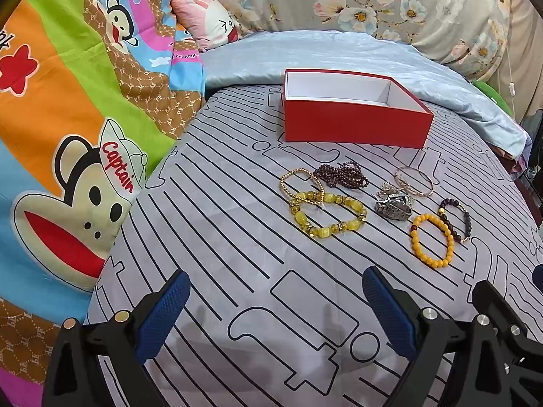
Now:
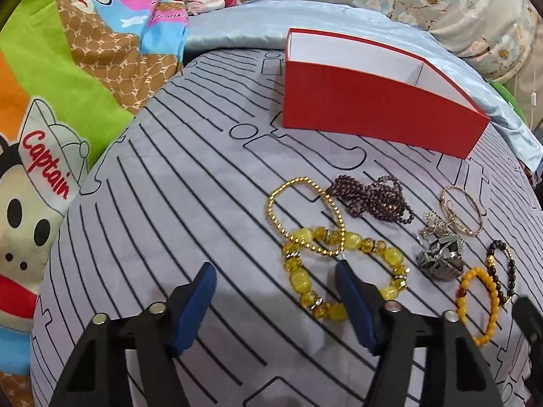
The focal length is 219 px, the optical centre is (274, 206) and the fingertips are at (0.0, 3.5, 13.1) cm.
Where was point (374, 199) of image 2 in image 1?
[342, 175]
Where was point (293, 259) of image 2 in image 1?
[295, 206]
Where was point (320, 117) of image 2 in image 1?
[309, 134]
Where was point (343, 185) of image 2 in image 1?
[323, 169]
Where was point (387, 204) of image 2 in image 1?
[351, 177]
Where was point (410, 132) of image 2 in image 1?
[375, 136]
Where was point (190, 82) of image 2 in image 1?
[217, 114]
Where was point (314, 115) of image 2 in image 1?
[305, 132]
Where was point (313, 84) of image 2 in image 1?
[304, 113]
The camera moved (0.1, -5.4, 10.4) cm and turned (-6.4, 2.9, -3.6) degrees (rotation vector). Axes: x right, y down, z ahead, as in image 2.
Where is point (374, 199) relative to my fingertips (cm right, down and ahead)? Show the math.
In image 1: (342, 175)
Lens distortion: small
With the camera's turn undone = (342, 175) rotated by (6.4, -2.9, 3.6) degrees = (334, 154)
Parallax in y = 154 - 199 = -45 px
Pixels from centre = 154 - 206 = -52 px
Depth = (focal length · move down - pixels from centre · move ahead) / parallax = (219 · (-5.4) - (-52) · 10.4) / (-45) = (-1182.6 - (-540.8)) / (-45) = -641.8 / (-45) = 14.3 cm
Right of the camera ≈ 7.0 cm
Down from the camera ≈ -0.5 cm
Offset = (right, down, depth) - fingertips = (7.0, -0.5, 14.3) - (0.0, 3.5, 13.1) = (7.0, -4.0, 1.2) cm
Between the fingers? no
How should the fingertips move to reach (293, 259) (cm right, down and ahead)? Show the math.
In image 1: (295, 206)
Lens distortion: small
With the camera's turn undone = (295, 206) rotated by (6.4, -2.9, 3.6) degrees = (285, 182)
Parallax in y = 182 - 259 = -77 px
Pixels from centre = 182 - 206 = -24 px
Depth = (focal length · move down - pixels from centre · move ahead) / parallax = (219 · (-5.4) - (-24) · 10.4) / (-77) = (-1182.6 - (-249.6)) / (-77) = -933 / (-77) = 12.1 cm
Right of the camera = (x - centre x) · depth / focal length = (293 - 274) · 12.1 / 219 = 1.0 cm
Down from the camera = (y - centre y) · depth / focal length = (259 - 206) · 12.1 / 219 = 2.9 cm
Offset = (right, down, depth) - fingertips = (1.0, 2.9, 12.1) - (0.0, 3.5, 13.1) = (1.0, -0.6, -1.0) cm
Between the fingers? yes
